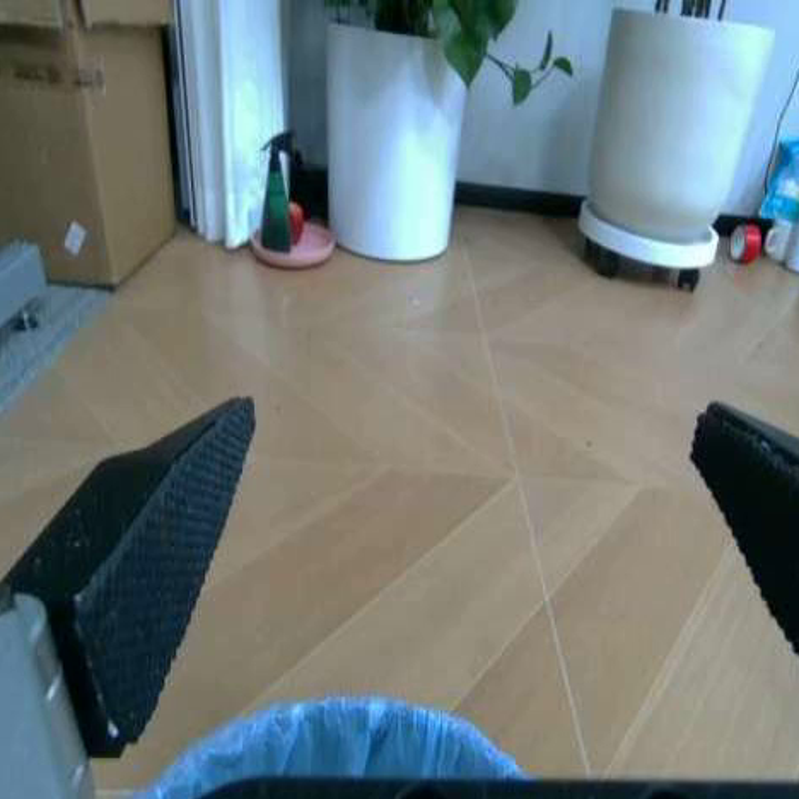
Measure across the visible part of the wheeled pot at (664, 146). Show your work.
Actual span: about 36.9 cm
Edge pixels: (594, 133), (739, 160)
Span in the image = sqrt((739 - 594)^2 + (160 - 133)^2) = 147 px
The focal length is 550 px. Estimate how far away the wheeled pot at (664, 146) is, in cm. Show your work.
Distance from the camera = focal length * actual span / span in the image = 550 * 36.9 / 147 = 138.1 cm
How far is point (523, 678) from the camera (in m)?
0.616
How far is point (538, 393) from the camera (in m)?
1.066
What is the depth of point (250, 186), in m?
1.371
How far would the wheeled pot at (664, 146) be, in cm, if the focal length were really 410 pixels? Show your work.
Distance from the camera = focal length * actual span / span in the image = 410 * 36.9 / 147 = 102.9 cm
